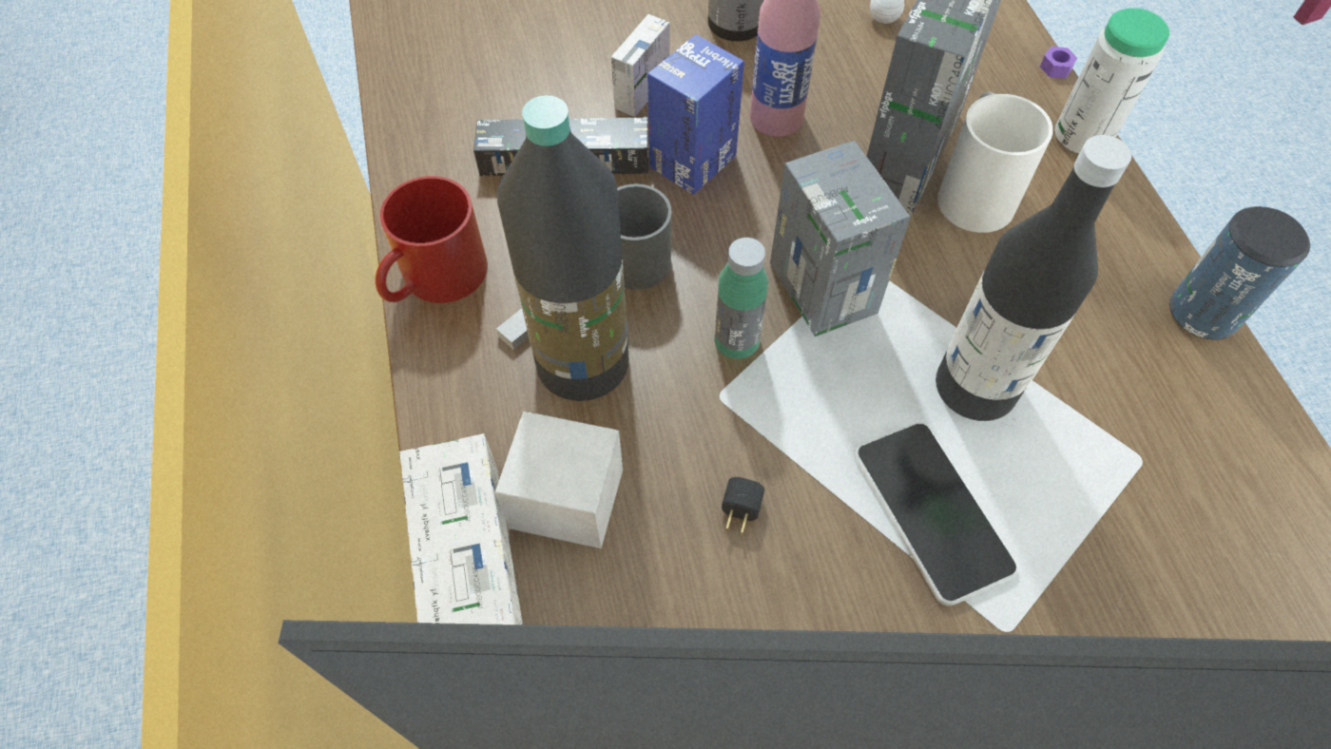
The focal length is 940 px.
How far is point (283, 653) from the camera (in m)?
0.74
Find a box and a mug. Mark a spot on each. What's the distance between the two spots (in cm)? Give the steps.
Box: pixel (638, 64), depth ~ 99.5 cm
Mug: pixel (431, 221), depth ~ 93.5 cm
Difference across the image ~ 27.1 cm
Depth difference = 99.5 - 93.5 = 6.0 cm
Straight-line distance = sqrt(difference across the image**2 + depth difference**2) = sqrt(27.1**2 + 6.0**2) = 27.8 cm
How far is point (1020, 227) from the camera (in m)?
0.69
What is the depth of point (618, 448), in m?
0.78
